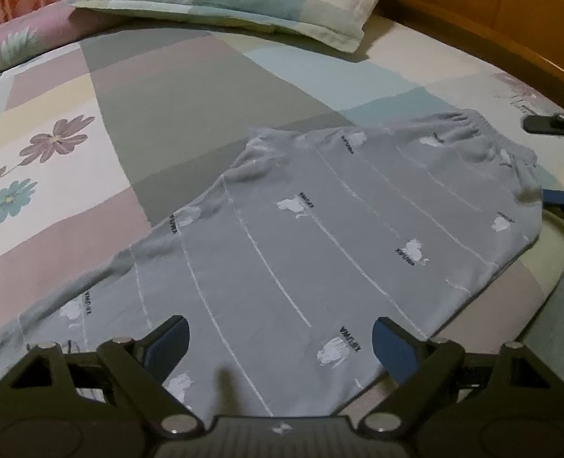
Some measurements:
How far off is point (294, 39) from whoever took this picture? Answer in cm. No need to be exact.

approximately 57 centimetres

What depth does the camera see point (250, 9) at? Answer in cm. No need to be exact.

approximately 54 centimetres

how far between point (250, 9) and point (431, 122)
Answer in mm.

approximately 404 millimetres

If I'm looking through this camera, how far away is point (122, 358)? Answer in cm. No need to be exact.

approximately 9 centimetres

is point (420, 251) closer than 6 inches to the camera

no

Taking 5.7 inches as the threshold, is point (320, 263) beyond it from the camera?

yes

